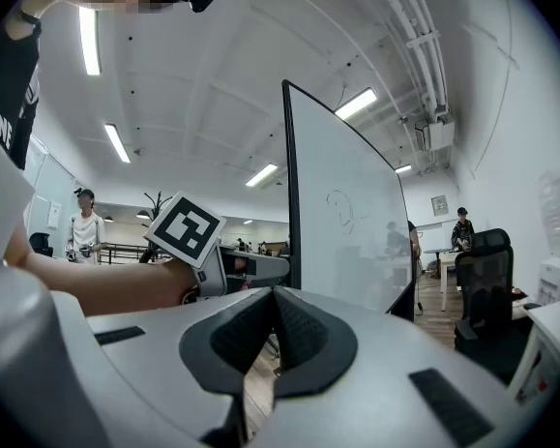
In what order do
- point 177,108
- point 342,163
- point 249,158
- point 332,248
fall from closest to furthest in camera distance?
point 332,248 < point 342,163 < point 177,108 < point 249,158

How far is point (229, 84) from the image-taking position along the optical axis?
1852mm

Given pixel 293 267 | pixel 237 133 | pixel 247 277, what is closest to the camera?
pixel 247 277

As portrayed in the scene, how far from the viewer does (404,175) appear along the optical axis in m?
3.585

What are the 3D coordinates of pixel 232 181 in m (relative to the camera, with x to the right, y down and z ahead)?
(-1.703, -1.526, 4.941)

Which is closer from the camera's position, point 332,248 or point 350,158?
point 332,248

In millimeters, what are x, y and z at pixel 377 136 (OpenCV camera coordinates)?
(2309, -1990, 2725)

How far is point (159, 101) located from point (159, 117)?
1.537 feet

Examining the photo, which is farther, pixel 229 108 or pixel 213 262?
pixel 229 108

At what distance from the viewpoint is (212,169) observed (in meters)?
4.519

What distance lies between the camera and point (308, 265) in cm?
29.6

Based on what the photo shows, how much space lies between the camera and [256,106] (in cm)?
237.7

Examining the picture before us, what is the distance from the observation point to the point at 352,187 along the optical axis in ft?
1.523

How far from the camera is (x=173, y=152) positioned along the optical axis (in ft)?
10.846

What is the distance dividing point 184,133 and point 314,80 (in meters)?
3.113

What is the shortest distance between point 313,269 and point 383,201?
58.5 centimetres

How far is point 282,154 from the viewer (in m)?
3.810

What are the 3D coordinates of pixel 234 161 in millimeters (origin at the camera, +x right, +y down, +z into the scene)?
(-1376, -1907, 4063)

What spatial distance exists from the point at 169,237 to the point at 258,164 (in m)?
4.566

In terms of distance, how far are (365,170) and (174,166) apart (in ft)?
17.350

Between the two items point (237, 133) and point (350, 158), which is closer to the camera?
point (350, 158)

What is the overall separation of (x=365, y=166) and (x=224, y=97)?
9.833ft

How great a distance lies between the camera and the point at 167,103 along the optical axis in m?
1.894
